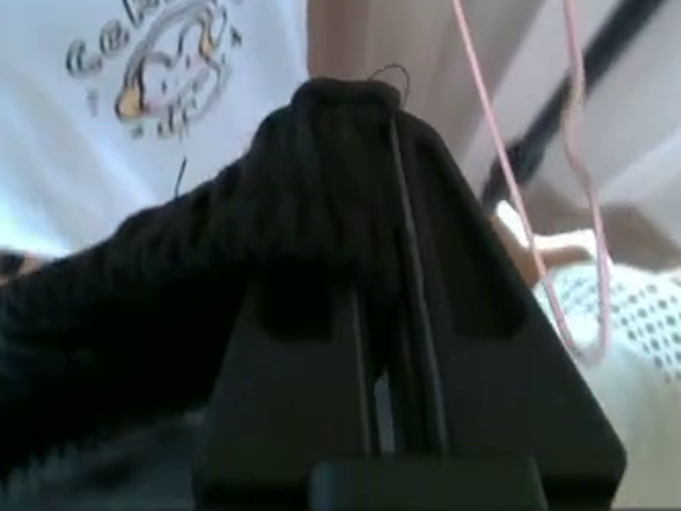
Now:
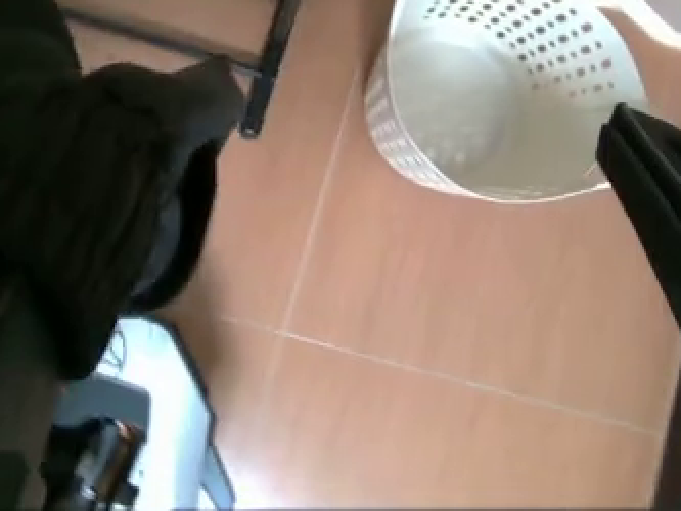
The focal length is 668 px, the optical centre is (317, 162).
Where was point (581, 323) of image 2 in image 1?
out of view
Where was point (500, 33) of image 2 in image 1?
[631, 334]
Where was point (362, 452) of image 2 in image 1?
out of view
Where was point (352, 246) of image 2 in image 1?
out of view
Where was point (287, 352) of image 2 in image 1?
out of view
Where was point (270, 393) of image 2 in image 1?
out of view
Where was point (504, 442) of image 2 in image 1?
out of view
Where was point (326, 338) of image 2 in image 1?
out of view
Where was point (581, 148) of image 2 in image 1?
out of view
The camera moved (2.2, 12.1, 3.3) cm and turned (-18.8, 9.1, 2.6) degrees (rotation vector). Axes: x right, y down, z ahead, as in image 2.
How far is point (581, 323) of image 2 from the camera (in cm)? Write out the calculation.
Same point in image 1: out of view, so can't triangulate
Depth by eye ~ 135.5 cm
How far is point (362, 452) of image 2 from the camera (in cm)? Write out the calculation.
Same point in image 1: out of view, so can't triangulate
Depth by eye ~ 125.7 cm
